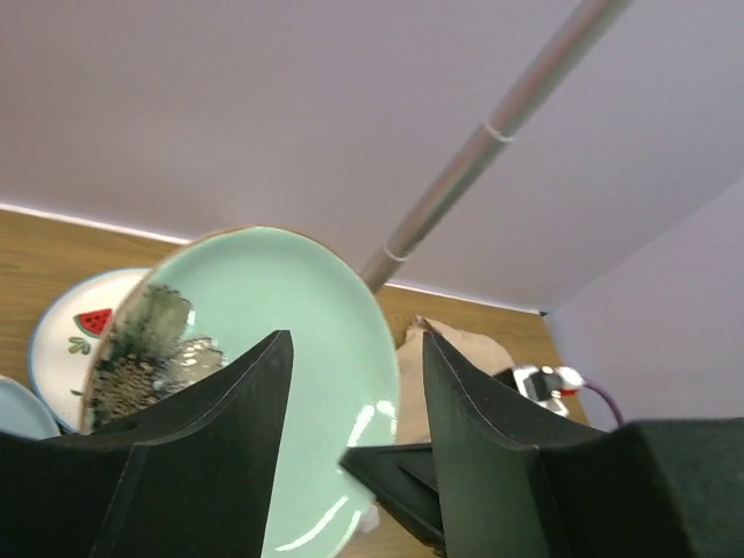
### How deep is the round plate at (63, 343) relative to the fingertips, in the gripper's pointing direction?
About 148 mm.

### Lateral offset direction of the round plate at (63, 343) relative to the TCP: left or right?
Left, no doubt.

